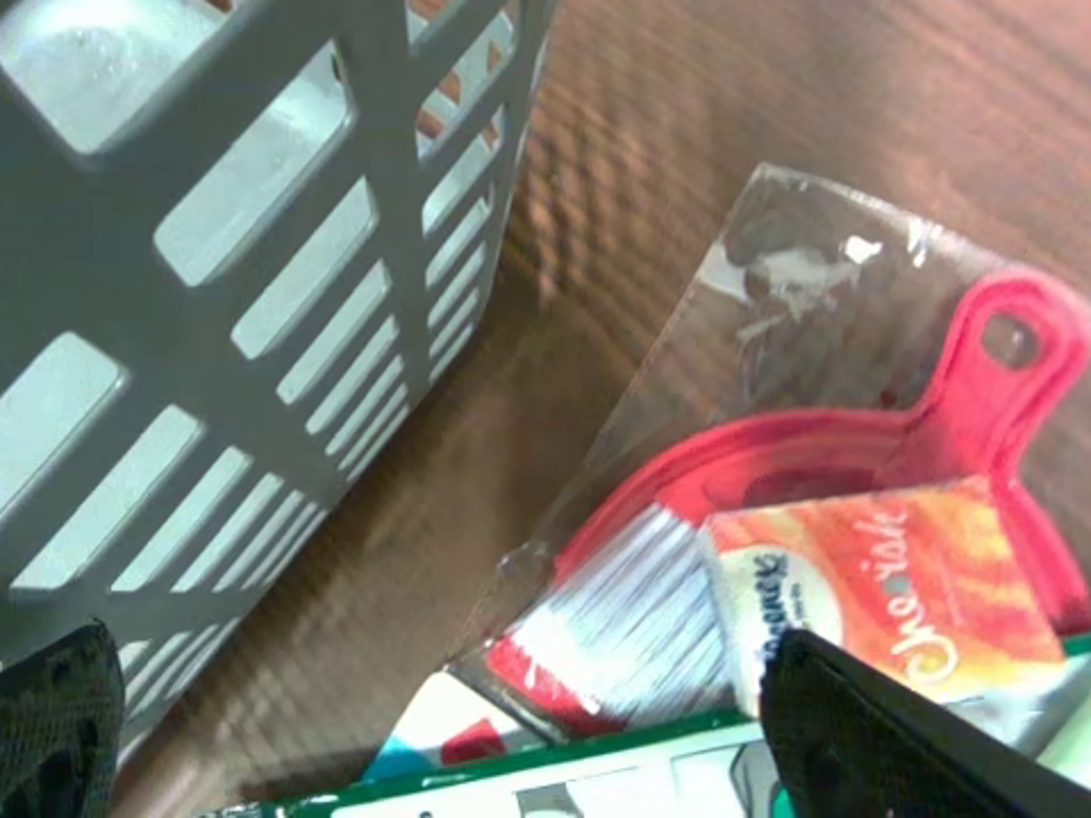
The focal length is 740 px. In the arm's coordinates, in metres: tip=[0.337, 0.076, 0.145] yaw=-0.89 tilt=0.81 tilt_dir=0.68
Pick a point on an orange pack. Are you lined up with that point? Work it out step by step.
Orange pack: pixel (876, 569)
Where the gripper would land if lowered vertically: (439, 681)
Offset right in the image: about 0.115 m
Offset up in the image: about 0.028 m
Image right, in the arm's axes = (cos(yaw), sin(yaw)) = (cos(-0.89), sin(-0.89)) = (0.629, -0.777)
Image up, in the arm's axes = (-sin(yaw), cos(yaw)) = (0.777, 0.629)
Move = offset right * image right + offset up * image up = 0.115 * (0.629, -0.777) + 0.028 * (0.777, 0.629) = (0.094, -0.072) m
New position = tip + move = (0.337, 0.076) + (0.094, -0.072) = (0.431, 0.004) m
Distance to move = sqrt(0.094^2 + (-0.072)^2) = 0.118 m
Lined up (within 0.02 m)? 0.118 >= 0.02, so no
